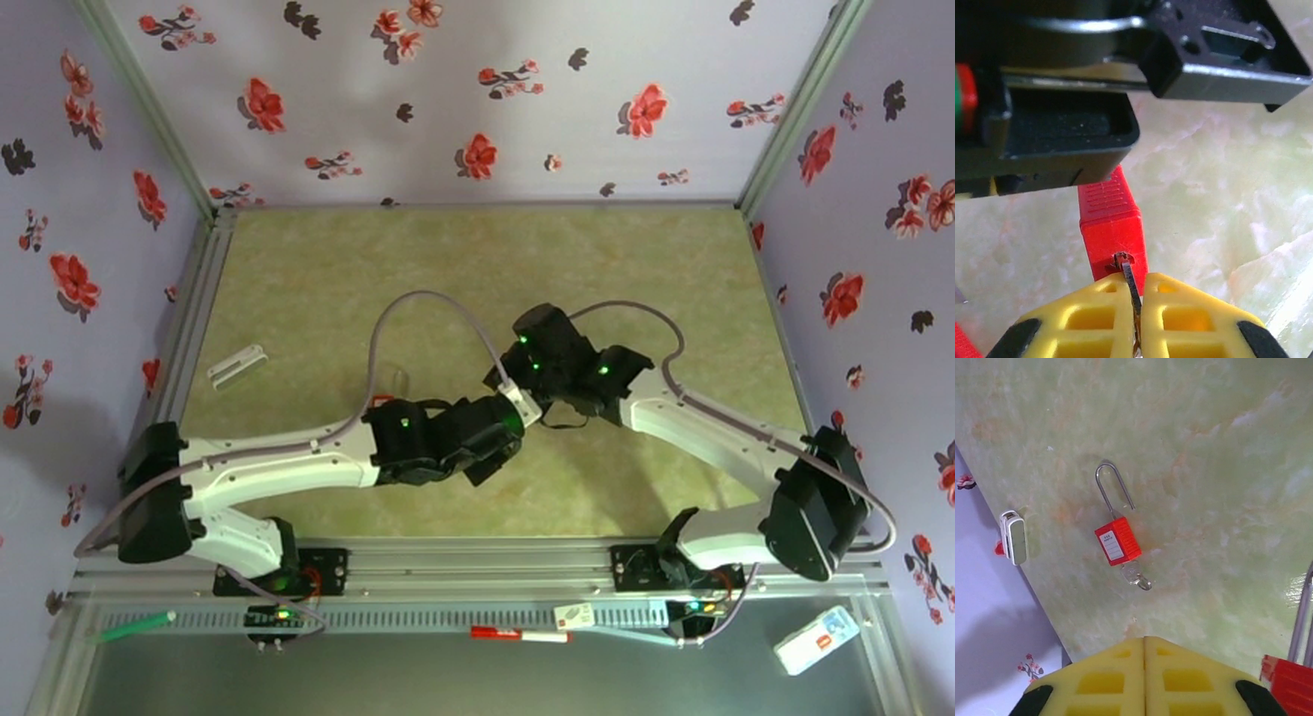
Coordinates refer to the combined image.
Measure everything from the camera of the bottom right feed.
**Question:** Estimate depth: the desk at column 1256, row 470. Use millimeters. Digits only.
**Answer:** 200

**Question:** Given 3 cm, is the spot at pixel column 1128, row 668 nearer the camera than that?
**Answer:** nope

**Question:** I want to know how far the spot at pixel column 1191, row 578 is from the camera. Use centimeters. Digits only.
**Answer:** 28.1

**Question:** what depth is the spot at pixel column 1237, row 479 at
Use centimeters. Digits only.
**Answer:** 21.0

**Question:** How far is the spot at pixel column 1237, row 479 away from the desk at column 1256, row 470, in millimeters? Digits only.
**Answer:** 15

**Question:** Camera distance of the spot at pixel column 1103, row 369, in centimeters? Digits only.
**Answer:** 25.7

